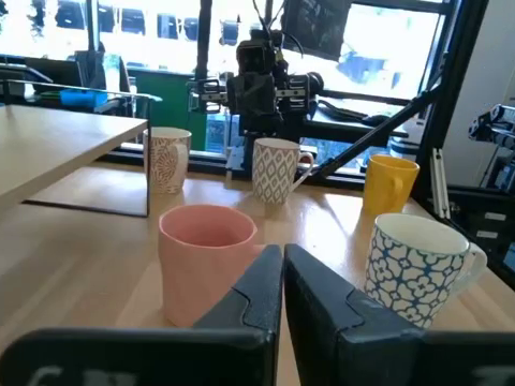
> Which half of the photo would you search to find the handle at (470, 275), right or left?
Right
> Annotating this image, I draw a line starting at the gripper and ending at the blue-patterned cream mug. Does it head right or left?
Right
